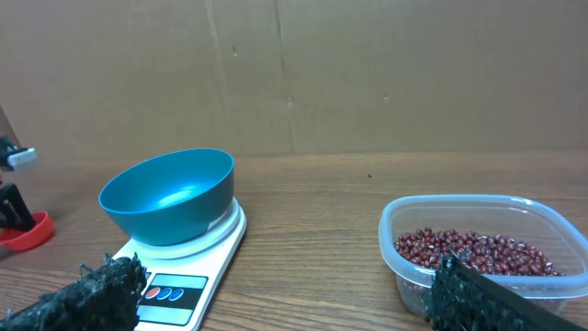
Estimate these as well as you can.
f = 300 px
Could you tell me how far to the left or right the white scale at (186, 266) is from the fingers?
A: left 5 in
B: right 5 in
A
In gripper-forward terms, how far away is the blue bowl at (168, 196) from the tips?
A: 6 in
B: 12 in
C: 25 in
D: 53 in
B
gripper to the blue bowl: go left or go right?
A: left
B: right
A
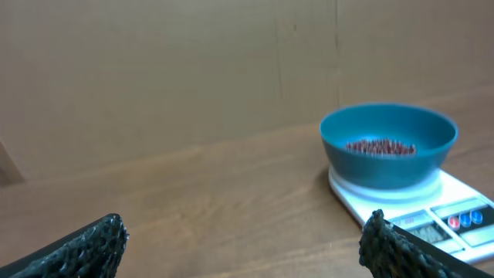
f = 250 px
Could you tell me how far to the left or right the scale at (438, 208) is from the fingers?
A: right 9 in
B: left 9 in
A
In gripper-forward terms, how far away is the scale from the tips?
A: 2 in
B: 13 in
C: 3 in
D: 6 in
D
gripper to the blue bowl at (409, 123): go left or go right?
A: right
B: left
A
